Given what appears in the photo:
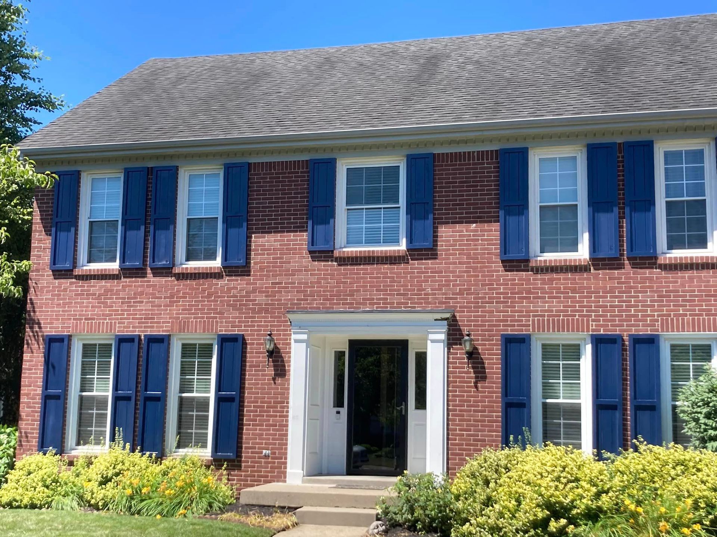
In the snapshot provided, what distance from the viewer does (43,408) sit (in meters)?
12.7

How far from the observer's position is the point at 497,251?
11.6 m

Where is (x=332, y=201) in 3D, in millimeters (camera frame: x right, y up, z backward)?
(-399, 1031, -12273)

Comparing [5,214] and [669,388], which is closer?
[669,388]

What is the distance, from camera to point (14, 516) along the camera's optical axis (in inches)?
412

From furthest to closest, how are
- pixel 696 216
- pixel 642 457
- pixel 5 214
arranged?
pixel 5 214 → pixel 696 216 → pixel 642 457

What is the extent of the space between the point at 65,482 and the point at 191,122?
6.09 m

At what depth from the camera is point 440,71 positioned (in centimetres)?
1435

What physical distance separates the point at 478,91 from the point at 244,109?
13.2 ft

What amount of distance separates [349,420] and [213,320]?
8.65ft

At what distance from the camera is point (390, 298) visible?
39.1ft

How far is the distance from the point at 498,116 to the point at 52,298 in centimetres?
770

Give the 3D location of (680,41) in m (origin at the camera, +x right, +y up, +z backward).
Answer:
(5.63, 3.97, -13.92)

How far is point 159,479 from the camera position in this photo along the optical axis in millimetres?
11273

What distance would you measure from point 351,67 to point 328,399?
21.7 ft

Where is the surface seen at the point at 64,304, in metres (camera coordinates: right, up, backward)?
(-4.79, -0.58, -13.00)

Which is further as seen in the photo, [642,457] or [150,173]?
[150,173]

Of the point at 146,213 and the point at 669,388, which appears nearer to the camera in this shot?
the point at 669,388

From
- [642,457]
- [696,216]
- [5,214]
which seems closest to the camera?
[642,457]

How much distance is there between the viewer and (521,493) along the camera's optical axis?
896cm

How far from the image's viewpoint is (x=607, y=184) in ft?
37.1

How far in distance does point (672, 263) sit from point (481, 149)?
10.4 feet

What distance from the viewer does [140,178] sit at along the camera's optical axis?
13.0m
